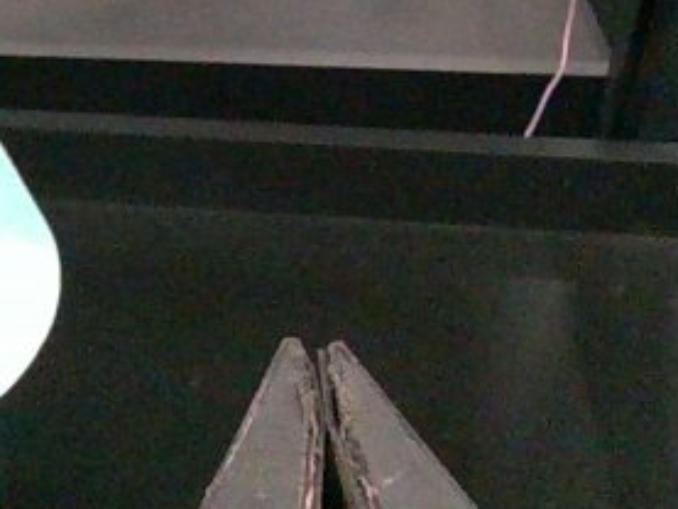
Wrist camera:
the point at [282, 395]/the point at [436, 138] farther from lens: the point at [436, 138]
point-to-point distance the point at [282, 395]–the point at [436, 138]: 69.5 centimeters
camera depth of the point at [534, 404]: 65.5 centimeters
